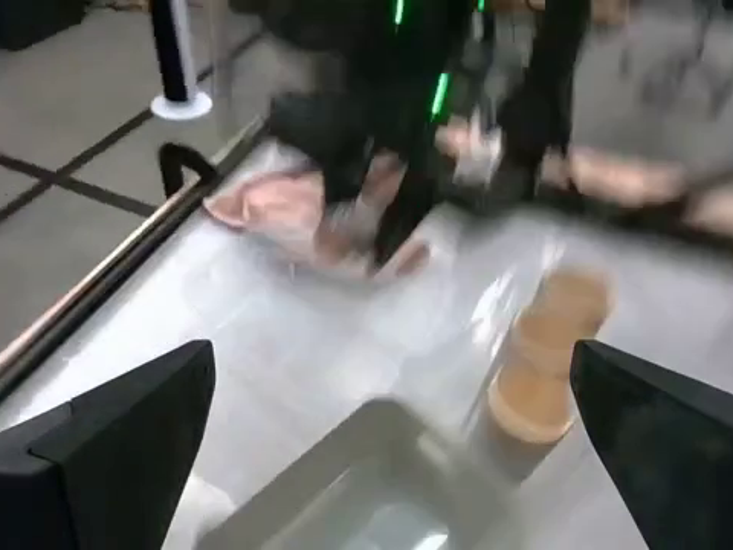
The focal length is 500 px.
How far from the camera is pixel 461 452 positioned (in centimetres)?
33.9

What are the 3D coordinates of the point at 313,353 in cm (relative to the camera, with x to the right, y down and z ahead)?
(-5.2, 7.7, 48.5)

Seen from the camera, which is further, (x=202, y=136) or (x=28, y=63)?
(x=28, y=63)

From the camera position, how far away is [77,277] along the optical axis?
1.633 metres

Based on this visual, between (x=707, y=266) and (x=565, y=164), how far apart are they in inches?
9.31

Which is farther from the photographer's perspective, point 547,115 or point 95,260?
point 95,260

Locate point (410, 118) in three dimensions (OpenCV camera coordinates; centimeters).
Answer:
(2.4, -8.6, 27.4)

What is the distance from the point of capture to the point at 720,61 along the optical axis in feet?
11.517

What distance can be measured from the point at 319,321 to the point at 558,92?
37.5 cm

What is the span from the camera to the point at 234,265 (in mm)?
558

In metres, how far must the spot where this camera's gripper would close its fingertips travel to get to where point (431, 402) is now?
0.367

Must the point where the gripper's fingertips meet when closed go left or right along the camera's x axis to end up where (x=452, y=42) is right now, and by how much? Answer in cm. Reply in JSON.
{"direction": "right", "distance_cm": 3.8}

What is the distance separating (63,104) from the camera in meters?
2.423

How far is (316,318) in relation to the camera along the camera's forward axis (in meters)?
0.514

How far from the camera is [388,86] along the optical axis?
0.854 ft

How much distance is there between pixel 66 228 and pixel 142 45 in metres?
1.741

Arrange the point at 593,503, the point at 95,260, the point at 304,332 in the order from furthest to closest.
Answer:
the point at 95,260 → the point at 304,332 → the point at 593,503

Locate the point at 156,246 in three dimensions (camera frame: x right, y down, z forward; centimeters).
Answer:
(-24.3, -3.3, 56.4)

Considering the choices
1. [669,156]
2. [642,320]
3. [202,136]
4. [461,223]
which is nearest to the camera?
[642,320]

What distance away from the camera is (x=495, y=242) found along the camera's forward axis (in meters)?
0.626

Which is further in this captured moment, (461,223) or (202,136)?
(202,136)

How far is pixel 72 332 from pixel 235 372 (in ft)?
0.558

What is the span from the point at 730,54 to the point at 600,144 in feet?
6.230

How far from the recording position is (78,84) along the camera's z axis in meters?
2.573

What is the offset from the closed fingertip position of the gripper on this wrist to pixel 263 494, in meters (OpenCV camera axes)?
(-0.074, 0.121, 0.205)

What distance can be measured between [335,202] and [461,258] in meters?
0.282

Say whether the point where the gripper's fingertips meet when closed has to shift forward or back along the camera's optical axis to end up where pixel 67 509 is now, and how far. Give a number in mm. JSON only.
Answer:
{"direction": "back", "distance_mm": 51}
